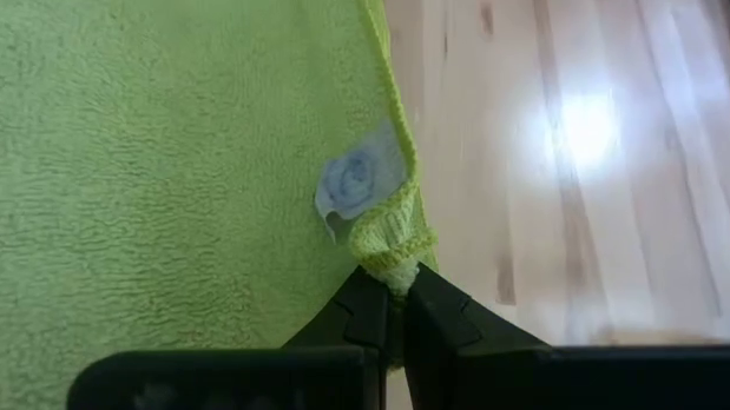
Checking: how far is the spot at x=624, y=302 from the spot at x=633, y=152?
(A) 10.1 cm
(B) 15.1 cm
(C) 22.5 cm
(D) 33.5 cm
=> A
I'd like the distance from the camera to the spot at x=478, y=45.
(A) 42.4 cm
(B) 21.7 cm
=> B
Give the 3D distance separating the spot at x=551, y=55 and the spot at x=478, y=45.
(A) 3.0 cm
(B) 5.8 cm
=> B
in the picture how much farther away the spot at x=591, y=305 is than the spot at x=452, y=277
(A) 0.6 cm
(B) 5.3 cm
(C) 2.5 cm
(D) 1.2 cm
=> C
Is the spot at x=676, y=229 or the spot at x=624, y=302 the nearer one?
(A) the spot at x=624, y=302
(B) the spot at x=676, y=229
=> A
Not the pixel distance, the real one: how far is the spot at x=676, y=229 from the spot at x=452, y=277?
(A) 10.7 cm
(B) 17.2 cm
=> B
